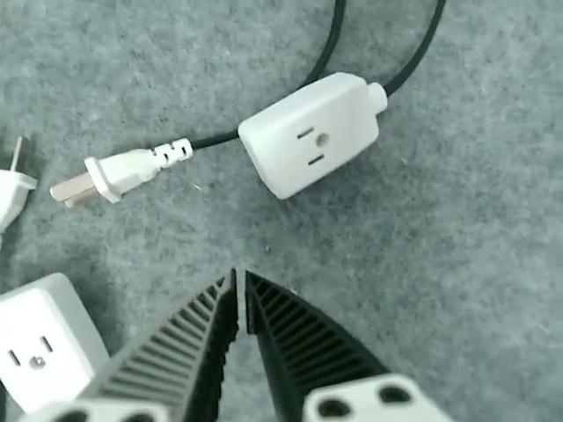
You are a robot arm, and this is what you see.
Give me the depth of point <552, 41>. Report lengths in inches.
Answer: 7.1
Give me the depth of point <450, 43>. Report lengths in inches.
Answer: 6.9
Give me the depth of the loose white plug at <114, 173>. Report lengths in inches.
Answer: 5.7
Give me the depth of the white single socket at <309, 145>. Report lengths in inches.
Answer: 5.7
